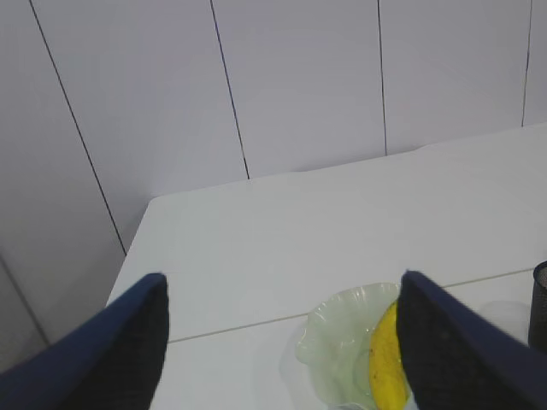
distance from fingertips to the banana located at (386, 375) ... 0.402 metres.
